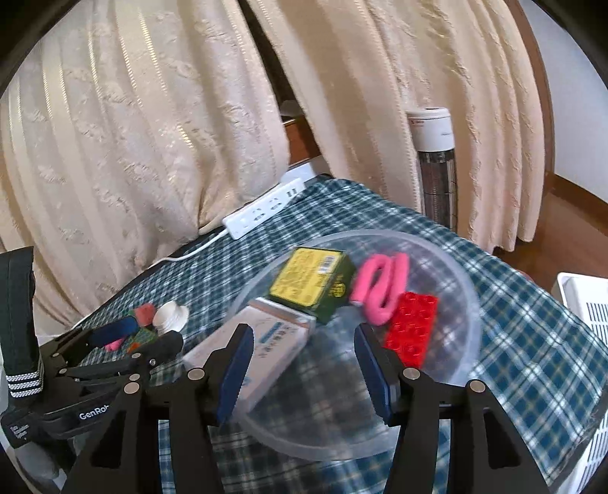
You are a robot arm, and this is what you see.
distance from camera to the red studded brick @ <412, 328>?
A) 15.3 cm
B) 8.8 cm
A

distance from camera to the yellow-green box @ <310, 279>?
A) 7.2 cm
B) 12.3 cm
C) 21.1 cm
C

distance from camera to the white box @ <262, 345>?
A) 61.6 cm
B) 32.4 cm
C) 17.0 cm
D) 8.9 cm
C

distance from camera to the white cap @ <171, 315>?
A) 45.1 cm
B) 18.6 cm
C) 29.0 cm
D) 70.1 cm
C

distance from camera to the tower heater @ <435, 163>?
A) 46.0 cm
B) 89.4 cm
A

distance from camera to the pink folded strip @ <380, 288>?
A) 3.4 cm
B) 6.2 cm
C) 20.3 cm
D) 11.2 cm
C

